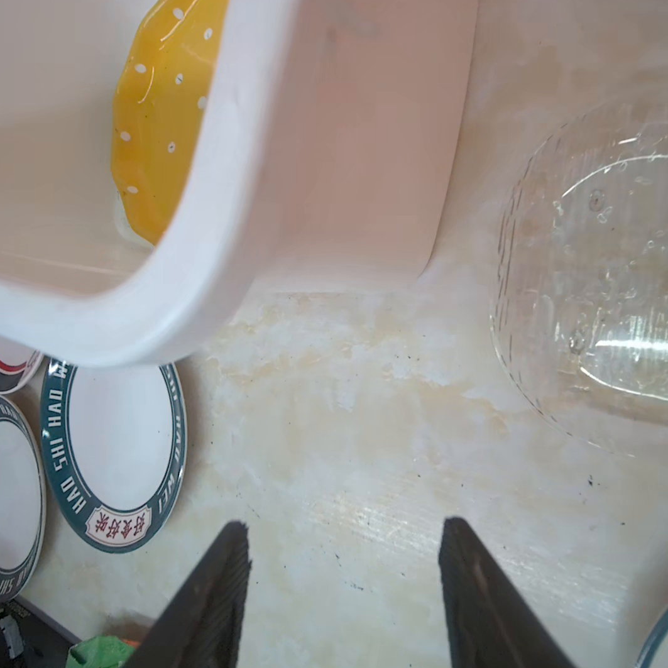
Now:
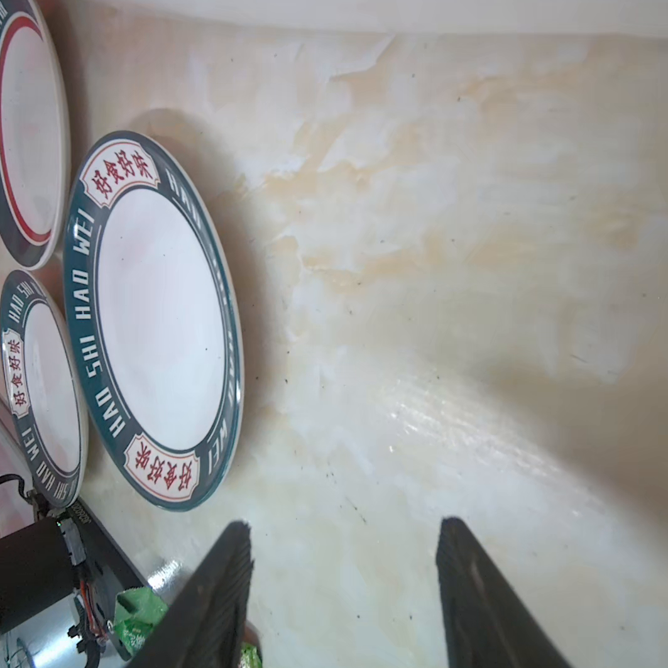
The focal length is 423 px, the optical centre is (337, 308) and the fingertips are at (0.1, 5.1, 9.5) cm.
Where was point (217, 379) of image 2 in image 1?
[166, 449]
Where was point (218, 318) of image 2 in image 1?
[169, 409]
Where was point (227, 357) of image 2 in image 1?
[175, 432]
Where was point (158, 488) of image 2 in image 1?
[116, 540]
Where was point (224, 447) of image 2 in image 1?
[171, 492]
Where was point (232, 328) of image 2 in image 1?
[180, 413]
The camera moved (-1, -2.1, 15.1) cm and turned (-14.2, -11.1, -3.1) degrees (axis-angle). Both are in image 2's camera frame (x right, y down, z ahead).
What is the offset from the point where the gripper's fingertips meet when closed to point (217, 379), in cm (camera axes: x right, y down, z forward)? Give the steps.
Match in image 1: (166, 449)
Lens distortion: small, but non-square pixels can throw off triangulation
Estimated depth ~ 20.6 cm
Right of the camera ~ -5.9 cm
Down from the camera ~ 3.2 cm
From the fingertips = (right, down, depth) - fingertips = (-5.9, 3.2, 20.6) - (0.1, 5.1, 9.5) = (-6.0, -1.9, 11.1) cm
Between the fingers? no
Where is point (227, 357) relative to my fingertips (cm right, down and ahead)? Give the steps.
Match in image 1: (175, 432)
Lens distortion: small, but non-square pixels can throw off triangulation
Estimated depth ~ 17.5 cm
Right of the camera = (x - centre x) * depth / focal length = (227 - 337) * 17.5 / 423 = -4.6 cm
Down from the camera = (y - centre y) * depth / focal length = (357 - 308) * 17.5 / 423 = 2.0 cm
From the fingertips = (right, down, depth) - fingertips = (-4.6, 2.0, 17.5) - (0.1, 5.1, 9.5) = (-4.7, -3.1, 8.0) cm
Between the fingers? no
